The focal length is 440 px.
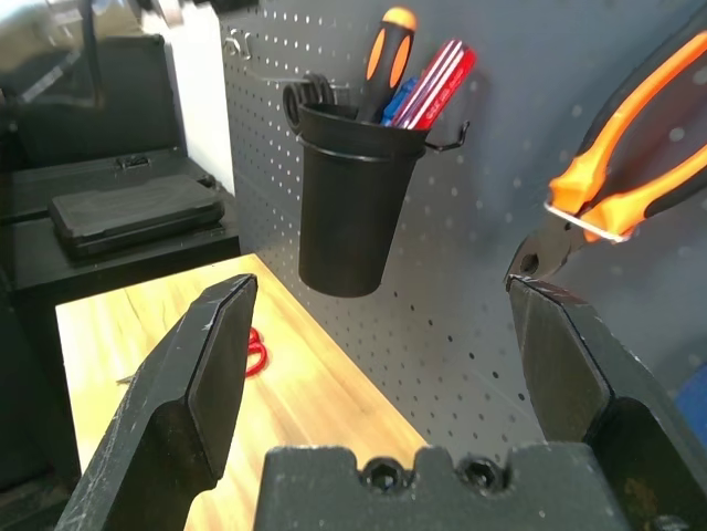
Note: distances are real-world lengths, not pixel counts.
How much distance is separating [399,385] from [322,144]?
0.284 metres

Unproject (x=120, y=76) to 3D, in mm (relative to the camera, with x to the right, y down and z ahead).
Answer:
(-676, -548, 1278)

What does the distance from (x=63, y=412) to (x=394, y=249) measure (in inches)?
29.73

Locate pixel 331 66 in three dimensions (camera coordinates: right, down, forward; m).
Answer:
(-0.018, -0.185, 0.411)

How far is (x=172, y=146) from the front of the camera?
143.9 centimetres

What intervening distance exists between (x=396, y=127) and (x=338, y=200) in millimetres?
55

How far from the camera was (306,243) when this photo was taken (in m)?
0.301

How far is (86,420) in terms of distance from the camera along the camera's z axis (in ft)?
1.423

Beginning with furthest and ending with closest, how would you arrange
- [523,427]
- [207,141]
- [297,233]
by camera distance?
[207,141], [297,233], [523,427]

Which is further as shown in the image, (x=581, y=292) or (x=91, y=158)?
(x=91, y=158)

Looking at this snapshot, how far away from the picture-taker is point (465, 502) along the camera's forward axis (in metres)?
0.053

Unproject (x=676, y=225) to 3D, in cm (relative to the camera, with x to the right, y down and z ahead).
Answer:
(15.6, -1.8, 20.9)

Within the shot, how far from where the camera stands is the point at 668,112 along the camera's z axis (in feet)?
0.658

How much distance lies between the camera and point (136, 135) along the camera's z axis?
136.1 centimetres

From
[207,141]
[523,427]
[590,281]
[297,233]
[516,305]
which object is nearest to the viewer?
[516,305]

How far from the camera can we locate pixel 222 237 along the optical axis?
3.298 feet

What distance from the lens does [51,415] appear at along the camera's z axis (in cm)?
77.3

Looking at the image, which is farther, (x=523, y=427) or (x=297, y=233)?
(x=297, y=233)

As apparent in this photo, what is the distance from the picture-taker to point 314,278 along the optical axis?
1.000ft

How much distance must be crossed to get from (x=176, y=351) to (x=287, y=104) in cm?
37.4

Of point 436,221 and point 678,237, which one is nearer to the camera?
point 678,237

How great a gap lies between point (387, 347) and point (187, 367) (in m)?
0.384

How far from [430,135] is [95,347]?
460 mm
